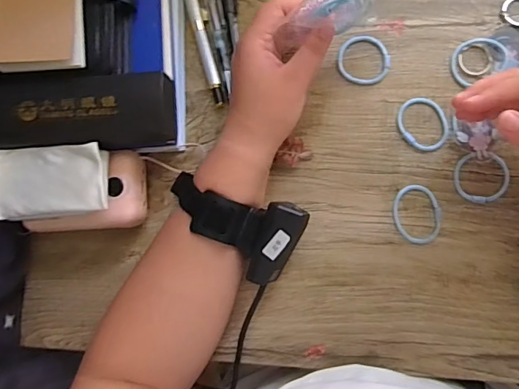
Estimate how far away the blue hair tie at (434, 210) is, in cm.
42.0
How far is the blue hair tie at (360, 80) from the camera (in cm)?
43.5
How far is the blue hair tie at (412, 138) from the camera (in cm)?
42.6
